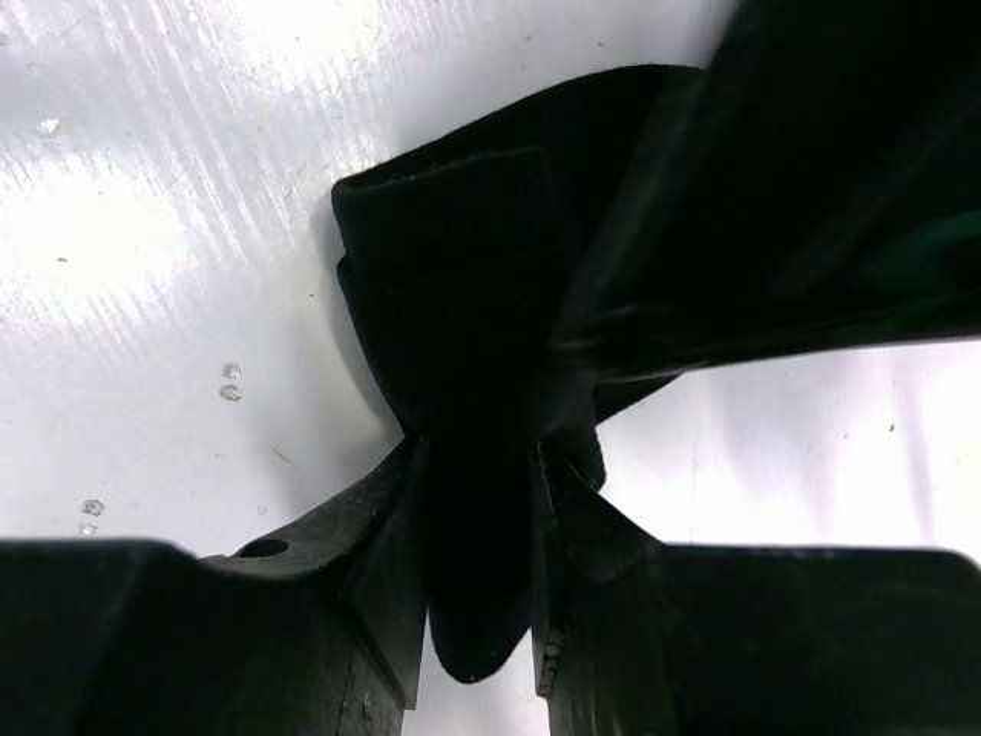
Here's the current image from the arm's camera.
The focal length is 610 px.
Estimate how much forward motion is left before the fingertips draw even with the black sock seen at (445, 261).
Around 7 mm to go.
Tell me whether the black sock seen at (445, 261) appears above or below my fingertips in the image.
The black sock seen at (445, 261) appears above the fingertips in the image.
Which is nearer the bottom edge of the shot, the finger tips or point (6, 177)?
The finger tips are closer to the bottom edge than point (6, 177).
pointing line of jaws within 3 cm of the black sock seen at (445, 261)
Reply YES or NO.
NO
